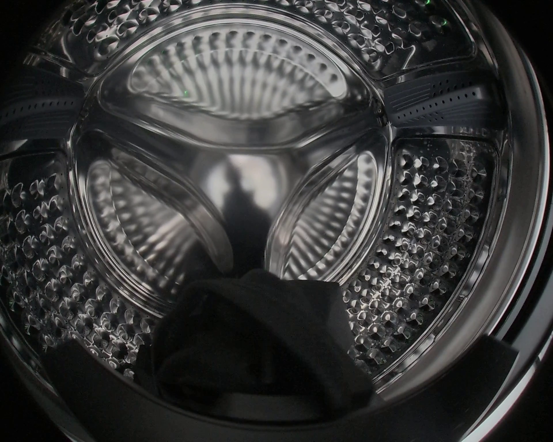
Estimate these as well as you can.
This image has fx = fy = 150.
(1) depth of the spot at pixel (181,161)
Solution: About 12.8 cm.
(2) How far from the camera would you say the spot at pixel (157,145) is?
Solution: About 11.7 cm.
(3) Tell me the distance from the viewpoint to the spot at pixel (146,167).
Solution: About 11.9 cm.
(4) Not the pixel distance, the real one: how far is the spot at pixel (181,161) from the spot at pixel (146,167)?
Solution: About 4.1 cm.
